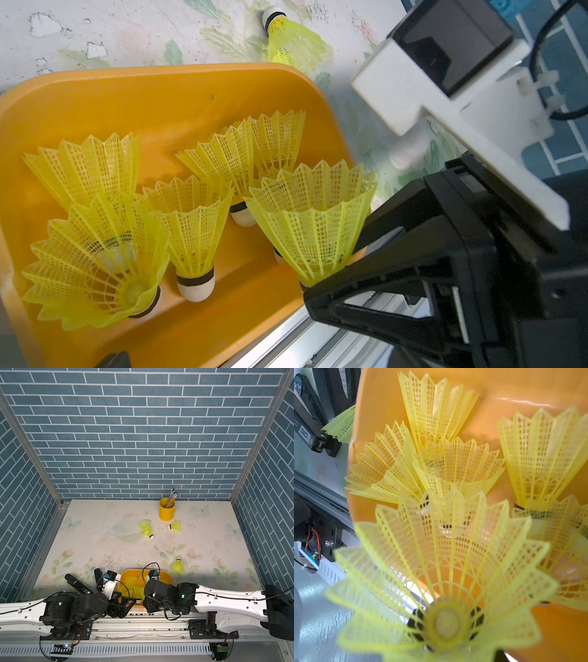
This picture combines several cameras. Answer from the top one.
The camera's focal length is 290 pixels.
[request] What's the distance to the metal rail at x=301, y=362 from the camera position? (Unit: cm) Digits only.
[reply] 25.4
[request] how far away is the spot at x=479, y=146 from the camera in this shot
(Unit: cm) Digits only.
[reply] 11.1
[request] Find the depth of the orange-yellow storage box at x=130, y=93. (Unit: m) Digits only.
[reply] 0.171
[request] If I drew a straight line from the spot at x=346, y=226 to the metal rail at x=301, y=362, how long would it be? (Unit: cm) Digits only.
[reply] 16.7
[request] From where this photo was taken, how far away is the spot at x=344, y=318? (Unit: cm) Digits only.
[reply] 15.1
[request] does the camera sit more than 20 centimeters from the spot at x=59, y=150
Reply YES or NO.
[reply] NO
